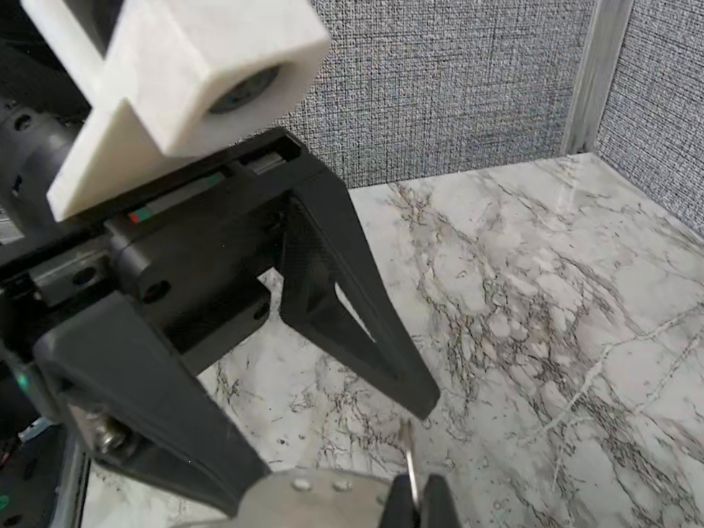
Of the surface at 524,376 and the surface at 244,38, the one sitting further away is the surface at 524,376.
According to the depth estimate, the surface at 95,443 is 15.8 centimeters from the camera.
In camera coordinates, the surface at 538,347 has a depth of 46.8 centimeters.
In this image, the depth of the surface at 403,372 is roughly 16.3 centimeters.
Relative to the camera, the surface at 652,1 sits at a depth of 63.4 centimeters.
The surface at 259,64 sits 8.9 centimeters from the camera.
